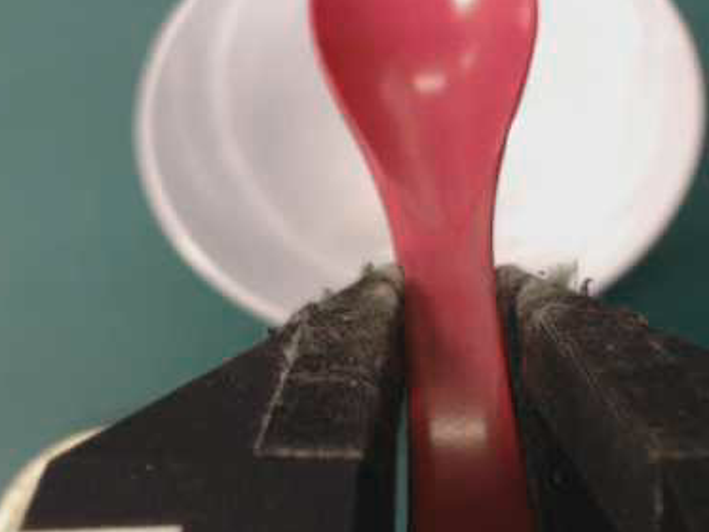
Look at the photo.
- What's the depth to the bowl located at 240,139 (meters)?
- It's about 0.369 meters away.
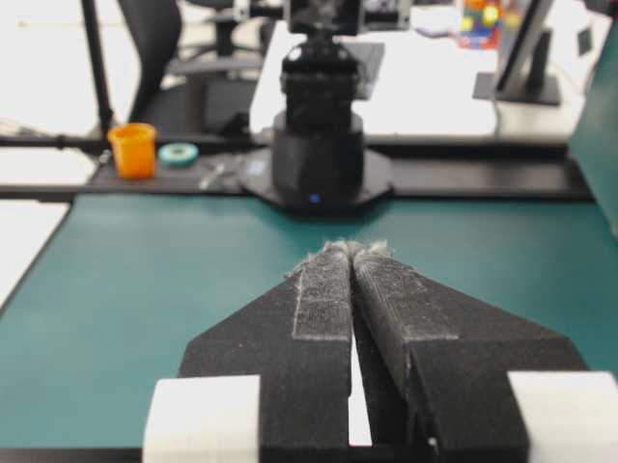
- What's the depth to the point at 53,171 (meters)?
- It's about 0.780 meters away.
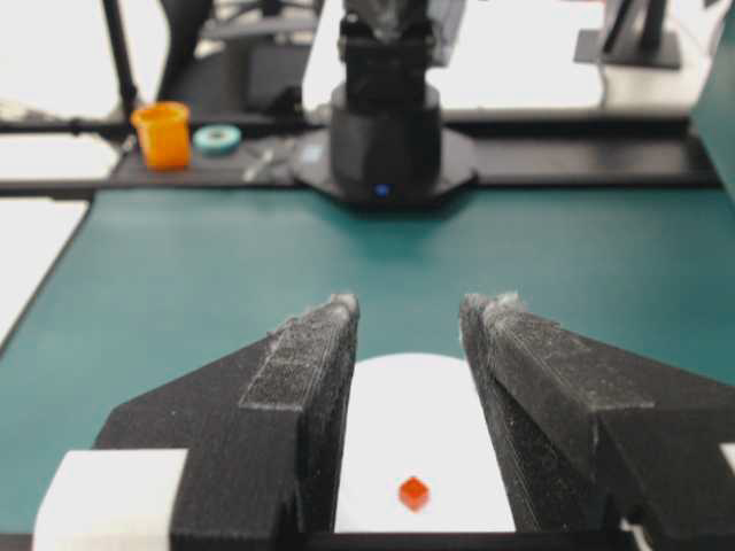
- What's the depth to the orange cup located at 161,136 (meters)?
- It's about 0.739 meters away.
